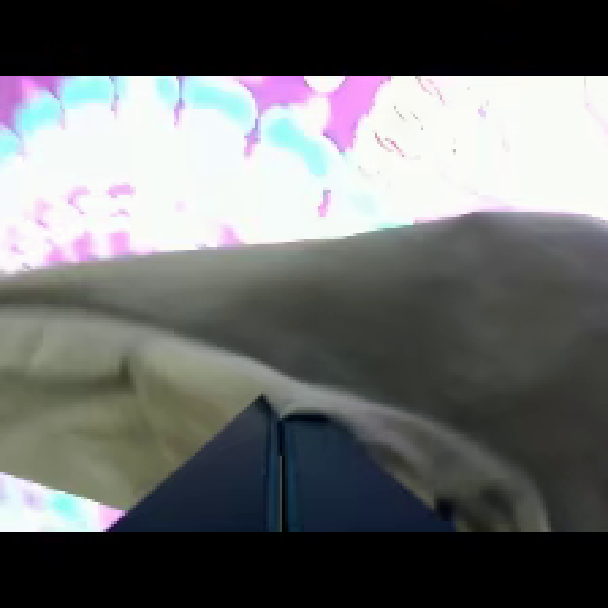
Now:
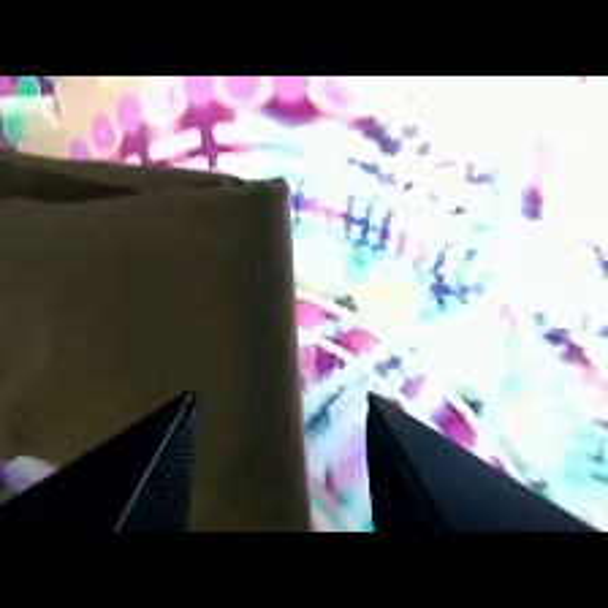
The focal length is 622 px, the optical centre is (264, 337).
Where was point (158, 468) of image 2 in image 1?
on the gripper
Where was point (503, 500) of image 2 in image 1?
on the gripper
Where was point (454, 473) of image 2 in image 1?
on the gripper
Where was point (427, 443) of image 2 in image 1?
on the gripper
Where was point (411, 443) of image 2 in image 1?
on the gripper
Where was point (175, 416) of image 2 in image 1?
on the gripper
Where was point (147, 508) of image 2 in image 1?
on the gripper
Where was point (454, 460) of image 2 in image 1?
on the gripper
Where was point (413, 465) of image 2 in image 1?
on the gripper
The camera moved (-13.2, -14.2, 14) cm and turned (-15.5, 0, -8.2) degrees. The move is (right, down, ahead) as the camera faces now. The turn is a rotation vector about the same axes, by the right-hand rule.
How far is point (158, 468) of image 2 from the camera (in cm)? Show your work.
In image 1: it moves with the camera, so can't triangulate
Depth by eye: about 12.9 cm
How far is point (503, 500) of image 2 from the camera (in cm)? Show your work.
In image 1: it moves with the camera, so can't triangulate
Depth by eye: about 10.7 cm
